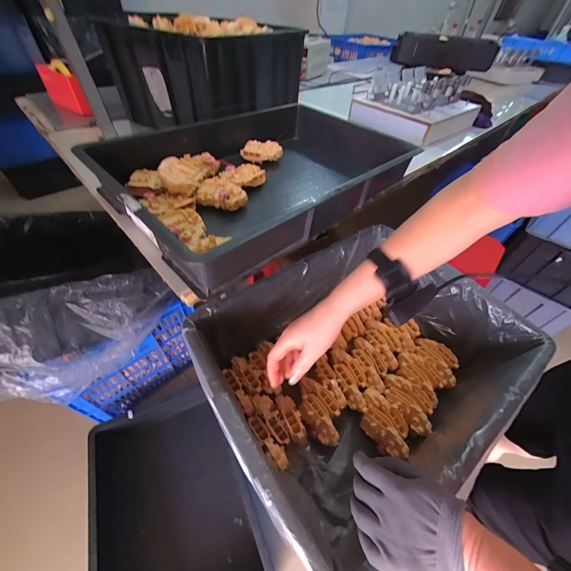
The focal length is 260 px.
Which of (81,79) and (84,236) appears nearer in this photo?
(81,79)

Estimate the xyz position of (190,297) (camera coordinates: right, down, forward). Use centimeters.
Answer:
(-14.6, 1.9, 39.9)

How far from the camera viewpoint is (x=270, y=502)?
0.959 ft

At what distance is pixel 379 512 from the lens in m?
0.281

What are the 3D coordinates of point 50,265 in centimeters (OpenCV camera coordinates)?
(-83.8, -7.2, 92.9)

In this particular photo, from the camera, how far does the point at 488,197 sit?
0.920 feet

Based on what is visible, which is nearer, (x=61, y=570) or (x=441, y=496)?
(x=441, y=496)

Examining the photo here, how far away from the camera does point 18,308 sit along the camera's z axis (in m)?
0.547

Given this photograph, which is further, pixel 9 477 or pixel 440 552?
pixel 9 477

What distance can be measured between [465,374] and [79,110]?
53.91 inches

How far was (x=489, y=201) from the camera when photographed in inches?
10.98

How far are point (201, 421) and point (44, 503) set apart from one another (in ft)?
1.773

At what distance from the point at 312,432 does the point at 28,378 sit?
65.6cm

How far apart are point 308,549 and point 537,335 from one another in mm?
512

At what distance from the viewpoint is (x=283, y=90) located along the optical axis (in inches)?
35.64

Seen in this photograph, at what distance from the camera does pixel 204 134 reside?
64.4 cm

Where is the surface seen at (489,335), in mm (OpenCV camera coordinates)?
(413, 102, 525)

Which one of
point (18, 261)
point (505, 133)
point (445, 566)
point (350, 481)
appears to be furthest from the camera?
point (505, 133)

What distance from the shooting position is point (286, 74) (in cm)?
89.1

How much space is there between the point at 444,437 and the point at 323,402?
0.215 metres

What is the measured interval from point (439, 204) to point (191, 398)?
3.172 ft

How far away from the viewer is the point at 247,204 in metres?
0.542

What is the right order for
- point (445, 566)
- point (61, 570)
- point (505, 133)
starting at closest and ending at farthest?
point (445, 566) → point (61, 570) → point (505, 133)
